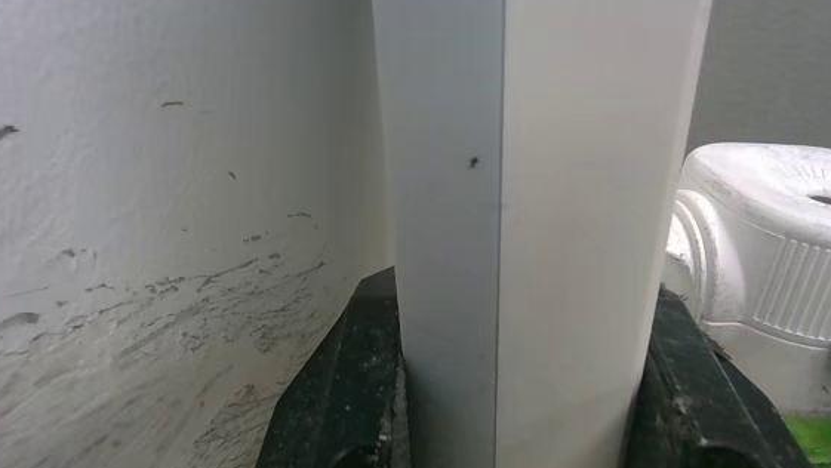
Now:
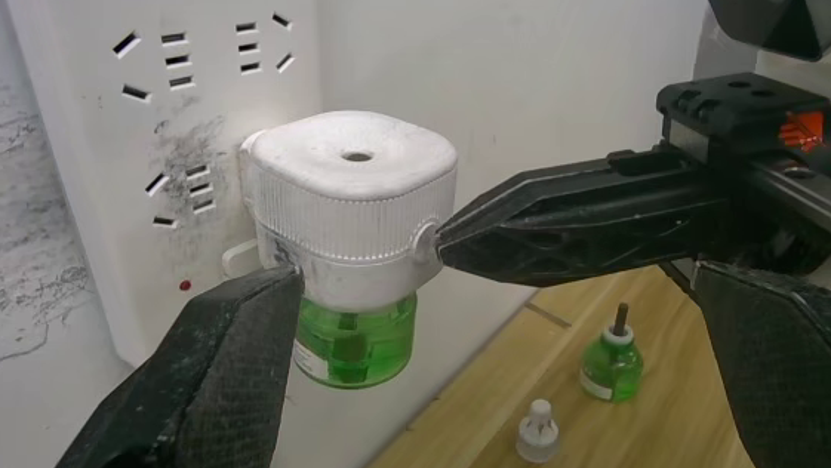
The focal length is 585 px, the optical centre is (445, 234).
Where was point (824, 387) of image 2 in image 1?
on the gripper
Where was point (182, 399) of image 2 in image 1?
on the gripper
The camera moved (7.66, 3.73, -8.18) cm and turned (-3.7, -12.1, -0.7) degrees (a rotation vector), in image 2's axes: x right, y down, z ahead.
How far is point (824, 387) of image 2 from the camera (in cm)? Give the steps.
Match in image 1: it moves with the camera, so can't triangulate
Depth by eye ≈ 6.8 cm
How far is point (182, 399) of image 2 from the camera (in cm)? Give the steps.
Match in image 1: it moves with the camera, so can't triangulate
Depth by eye ≈ 6.2 cm
